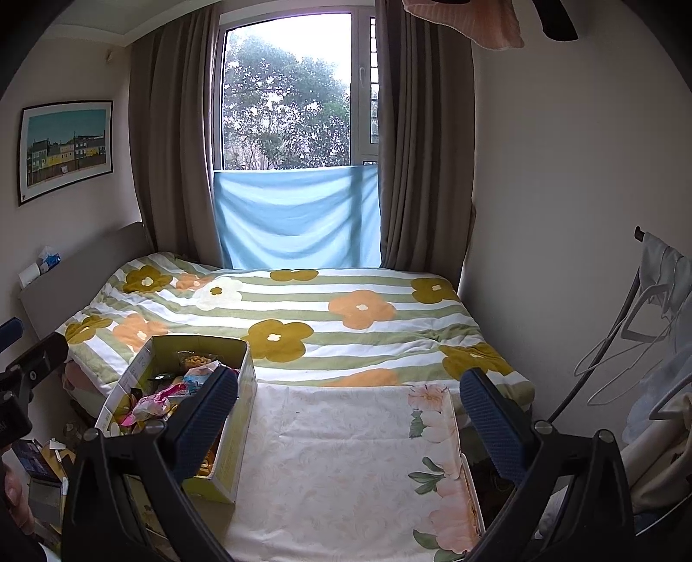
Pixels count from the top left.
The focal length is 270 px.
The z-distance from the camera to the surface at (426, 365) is 0.80 m.
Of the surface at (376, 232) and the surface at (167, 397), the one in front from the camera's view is the surface at (167, 397).
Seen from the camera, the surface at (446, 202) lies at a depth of 1.37 m.
